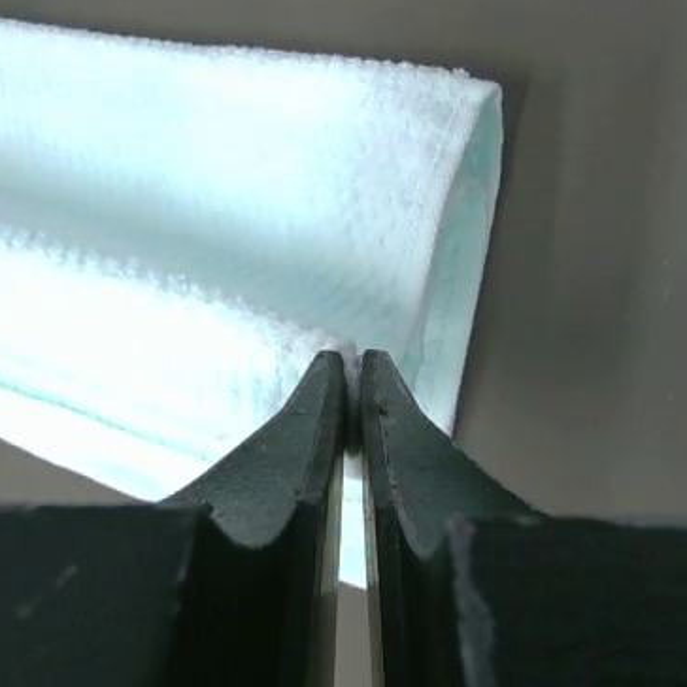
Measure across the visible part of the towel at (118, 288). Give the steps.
Actual span ≈ 14.3 cm
Opposite edges: (96, 480), (147, 39)
Span in the image = sqrt((147 - 96)^2 + (480 - 39)^2) = 444 px
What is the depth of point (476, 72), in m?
0.20
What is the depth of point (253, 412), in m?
0.16
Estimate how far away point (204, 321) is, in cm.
16.4
